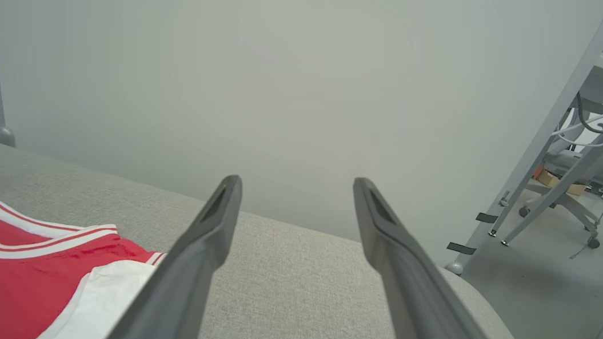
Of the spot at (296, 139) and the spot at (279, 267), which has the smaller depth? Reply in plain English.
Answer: In the comparison between the spot at (296, 139) and the spot at (279, 267), the closer to the camera is the spot at (279, 267).
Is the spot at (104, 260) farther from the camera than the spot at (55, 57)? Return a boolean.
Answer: False
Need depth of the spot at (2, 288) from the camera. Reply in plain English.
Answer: The camera is separated from the spot at (2, 288) by 206 mm.
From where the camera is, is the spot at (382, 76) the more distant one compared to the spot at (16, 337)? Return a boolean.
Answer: True
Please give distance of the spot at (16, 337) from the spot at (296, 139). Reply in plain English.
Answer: The estimated distance from the spot at (296, 139) to the spot at (16, 337) is 493 mm.
